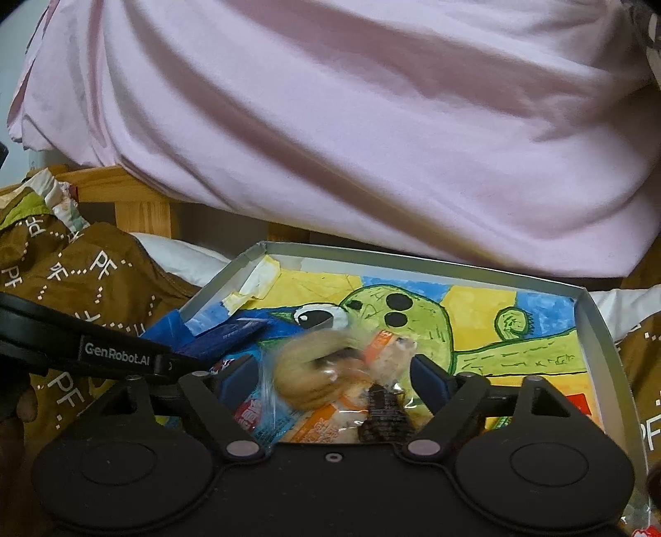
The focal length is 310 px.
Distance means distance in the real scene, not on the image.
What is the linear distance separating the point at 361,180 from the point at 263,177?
4.01 inches

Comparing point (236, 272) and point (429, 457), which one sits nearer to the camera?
point (429, 457)

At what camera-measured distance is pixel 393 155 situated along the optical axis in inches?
10.65

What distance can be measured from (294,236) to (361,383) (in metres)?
0.212

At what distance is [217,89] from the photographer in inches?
10.02

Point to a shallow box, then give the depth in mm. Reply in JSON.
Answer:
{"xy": [595, 326], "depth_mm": 198}

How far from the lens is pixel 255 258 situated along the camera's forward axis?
0.332 metres

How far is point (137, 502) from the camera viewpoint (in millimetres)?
34

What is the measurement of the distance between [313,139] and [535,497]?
0.284 meters

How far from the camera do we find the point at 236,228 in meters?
0.381

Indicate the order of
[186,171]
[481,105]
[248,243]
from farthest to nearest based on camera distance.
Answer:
[248,243], [186,171], [481,105]

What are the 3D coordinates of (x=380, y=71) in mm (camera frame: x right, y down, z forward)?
(50, -234, 275)

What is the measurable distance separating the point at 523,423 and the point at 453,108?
0.328 metres

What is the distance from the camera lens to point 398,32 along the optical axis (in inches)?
9.23

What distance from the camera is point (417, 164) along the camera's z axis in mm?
272

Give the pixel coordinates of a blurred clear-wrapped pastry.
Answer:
(318,372)

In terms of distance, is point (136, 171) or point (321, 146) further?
point (136, 171)

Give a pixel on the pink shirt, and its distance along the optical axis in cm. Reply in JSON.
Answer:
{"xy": [331, 136], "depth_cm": 26.2}

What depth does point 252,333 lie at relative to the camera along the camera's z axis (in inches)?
10.24

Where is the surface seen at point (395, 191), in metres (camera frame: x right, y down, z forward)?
(0.054, -0.084, 0.263)
